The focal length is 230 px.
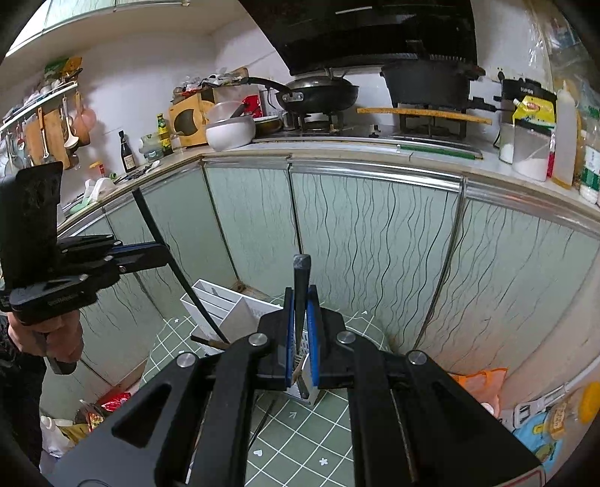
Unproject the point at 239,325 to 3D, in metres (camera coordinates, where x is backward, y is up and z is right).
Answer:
(-0.337, -0.135, -0.091)

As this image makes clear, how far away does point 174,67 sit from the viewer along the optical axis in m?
0.997

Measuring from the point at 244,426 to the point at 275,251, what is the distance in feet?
2.665

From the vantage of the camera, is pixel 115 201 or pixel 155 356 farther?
pixel 115 201

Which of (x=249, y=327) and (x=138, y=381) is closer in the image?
(x=249, y=327)

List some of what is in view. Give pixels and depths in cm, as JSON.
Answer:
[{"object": "pale green cupboard doors", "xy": [375, 244], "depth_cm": 57.3}, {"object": "white utensil holder", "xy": [228, 311], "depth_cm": 33.4}, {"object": "green checked tabletop", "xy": [300, 430], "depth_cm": 29.3}]

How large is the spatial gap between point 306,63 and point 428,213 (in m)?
0.935

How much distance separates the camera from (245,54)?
106.3 cm

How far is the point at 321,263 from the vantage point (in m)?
0.736

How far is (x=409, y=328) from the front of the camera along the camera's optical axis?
2.072ft

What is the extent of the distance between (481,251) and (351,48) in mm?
919

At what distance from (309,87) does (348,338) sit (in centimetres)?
76.4

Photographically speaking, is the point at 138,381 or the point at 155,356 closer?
the point at 155,356

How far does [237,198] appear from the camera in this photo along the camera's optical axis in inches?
32.72

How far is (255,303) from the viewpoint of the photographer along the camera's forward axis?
0.338m

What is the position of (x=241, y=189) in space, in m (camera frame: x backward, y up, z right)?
(-0.786, 0.175, -0.197)

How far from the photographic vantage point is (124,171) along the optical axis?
99.0 centimetres

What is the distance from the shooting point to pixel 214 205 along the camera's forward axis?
0.953m
